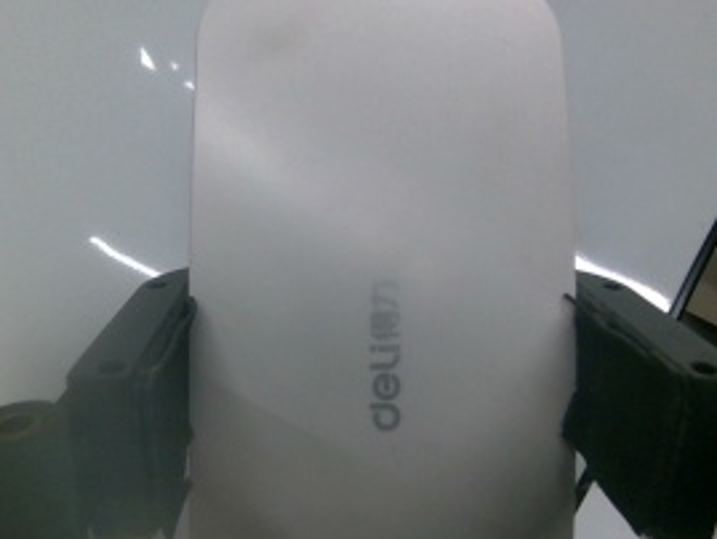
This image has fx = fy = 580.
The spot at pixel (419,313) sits 8.9 cm from the camera.
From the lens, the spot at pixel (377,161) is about 9.1 cm away.
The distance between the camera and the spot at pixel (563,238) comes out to 9.3 cm.
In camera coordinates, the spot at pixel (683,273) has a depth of 15.7 cm.
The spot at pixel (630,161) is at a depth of 16.4 cm.
